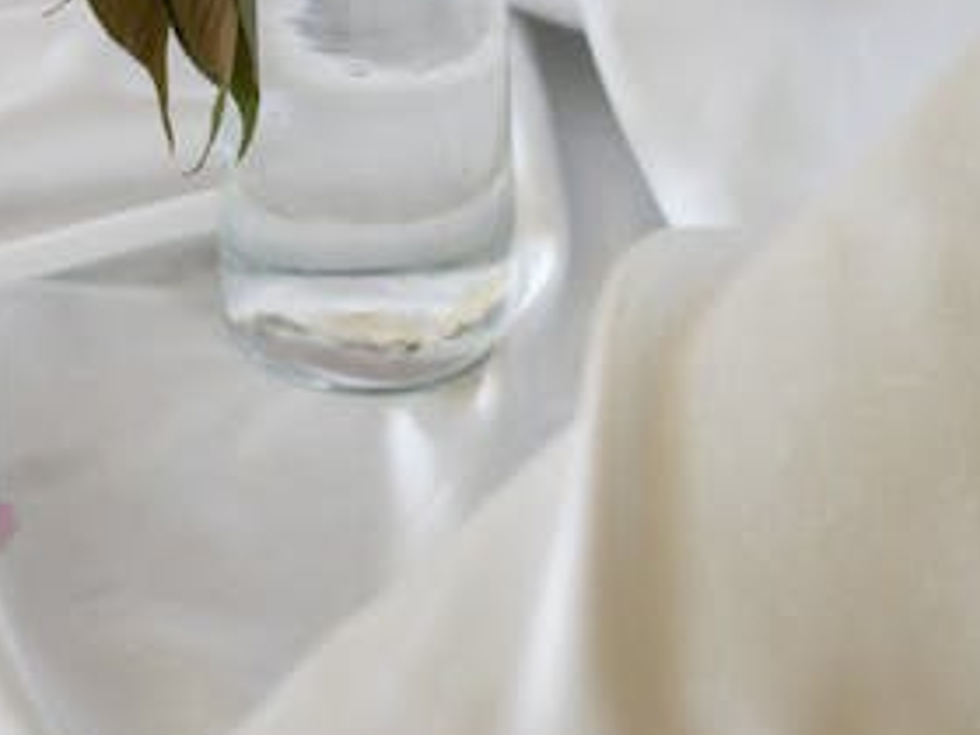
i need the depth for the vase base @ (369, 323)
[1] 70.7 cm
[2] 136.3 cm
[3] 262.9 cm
2
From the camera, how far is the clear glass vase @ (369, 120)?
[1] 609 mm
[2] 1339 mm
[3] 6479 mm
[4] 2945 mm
2
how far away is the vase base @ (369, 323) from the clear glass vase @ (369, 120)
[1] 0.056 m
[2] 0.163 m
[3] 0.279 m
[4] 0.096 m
1
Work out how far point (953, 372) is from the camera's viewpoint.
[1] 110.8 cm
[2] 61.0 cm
1
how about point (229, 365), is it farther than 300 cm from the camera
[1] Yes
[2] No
2
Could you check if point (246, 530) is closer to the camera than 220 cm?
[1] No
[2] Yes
2
